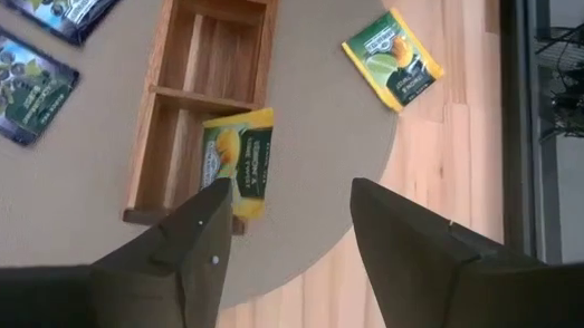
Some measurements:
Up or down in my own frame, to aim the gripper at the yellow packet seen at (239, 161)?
It's down.
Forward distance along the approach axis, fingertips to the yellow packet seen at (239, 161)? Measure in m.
Looks like 0.112 m.
